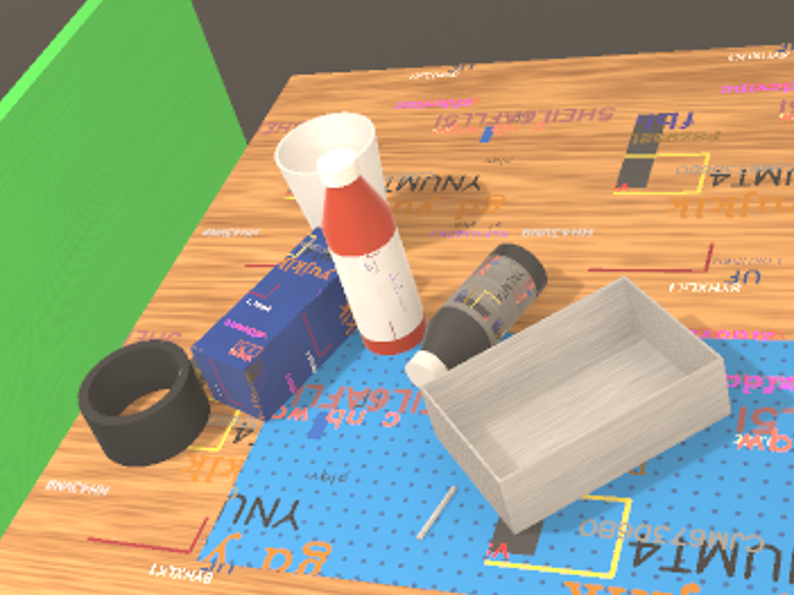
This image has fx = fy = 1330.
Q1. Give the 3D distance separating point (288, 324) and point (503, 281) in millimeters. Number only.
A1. 165

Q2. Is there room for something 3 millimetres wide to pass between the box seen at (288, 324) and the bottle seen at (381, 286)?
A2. yep

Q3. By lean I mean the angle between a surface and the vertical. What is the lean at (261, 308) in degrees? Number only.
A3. 90

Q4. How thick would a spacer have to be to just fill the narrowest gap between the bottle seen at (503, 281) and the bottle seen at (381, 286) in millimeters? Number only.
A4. 21

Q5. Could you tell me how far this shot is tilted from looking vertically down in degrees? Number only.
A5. 51

